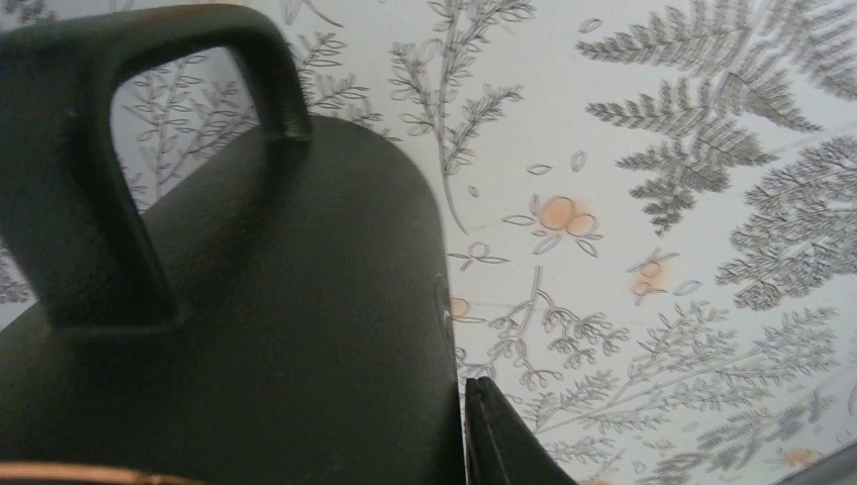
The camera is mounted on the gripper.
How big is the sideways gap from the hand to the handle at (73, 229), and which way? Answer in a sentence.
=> Centering the tool tip on the handle at (73, 229) calls for a sideways translation of 0.042 meters left.
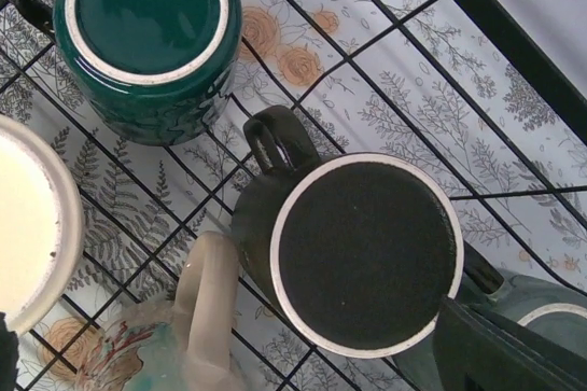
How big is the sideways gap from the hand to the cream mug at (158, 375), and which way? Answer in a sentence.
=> Centering the tool tip on the cream mug at (158, 375) calls for a sideways translation of 0.028 meters left.
